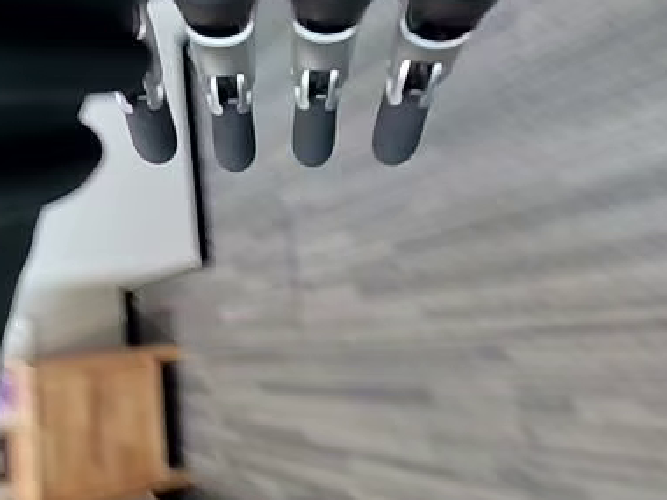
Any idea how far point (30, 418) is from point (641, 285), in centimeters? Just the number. 122.7
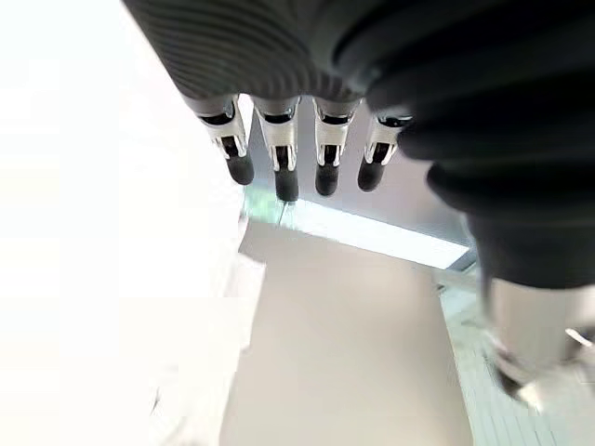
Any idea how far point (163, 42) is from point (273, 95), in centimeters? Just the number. 2.9
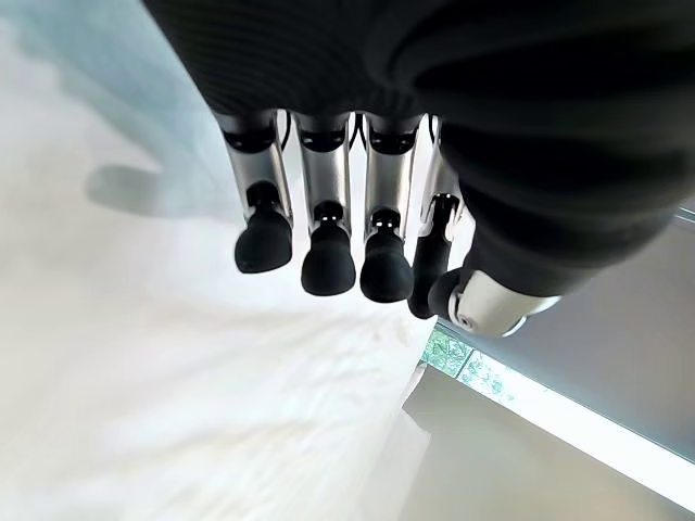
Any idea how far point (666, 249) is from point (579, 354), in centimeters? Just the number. 38.6
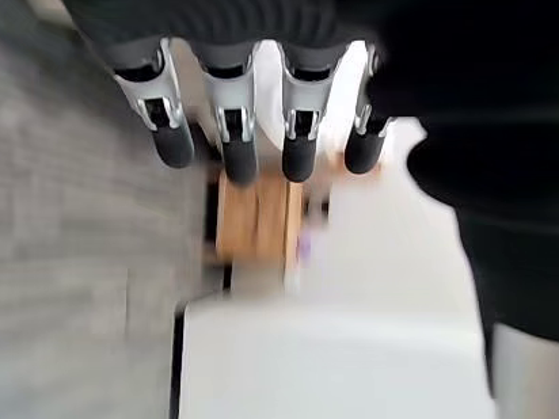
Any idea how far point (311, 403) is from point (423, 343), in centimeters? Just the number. 45.5
